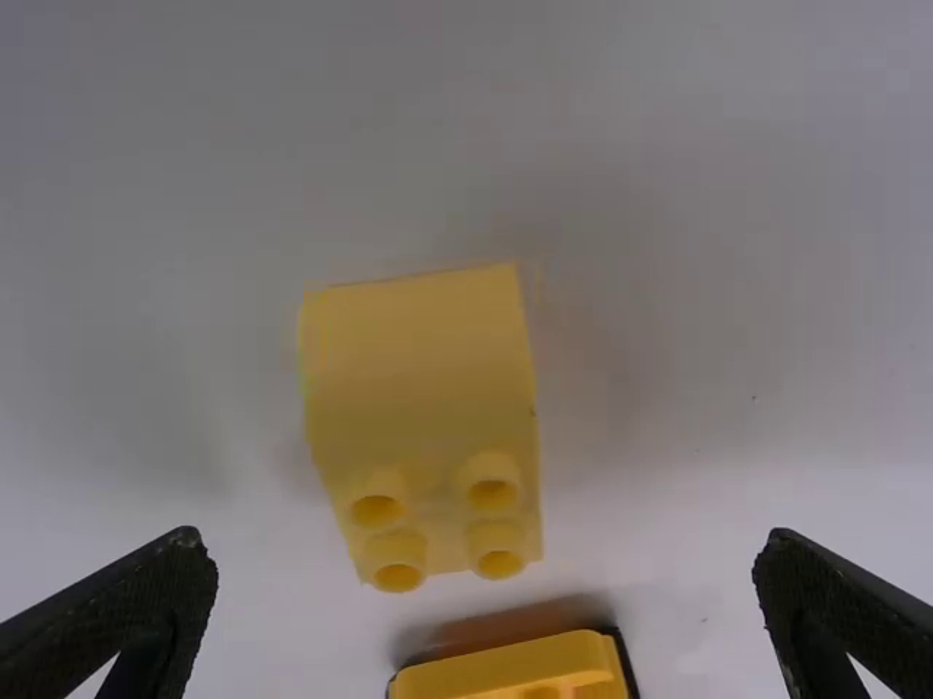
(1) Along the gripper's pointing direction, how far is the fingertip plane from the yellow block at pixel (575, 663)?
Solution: 12 mm.
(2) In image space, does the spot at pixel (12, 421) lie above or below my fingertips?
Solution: Above.
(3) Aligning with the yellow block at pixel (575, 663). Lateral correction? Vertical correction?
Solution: Right: 21 mm / down: 43 mm.
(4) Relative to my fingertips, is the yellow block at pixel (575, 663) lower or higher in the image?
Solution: Lower.
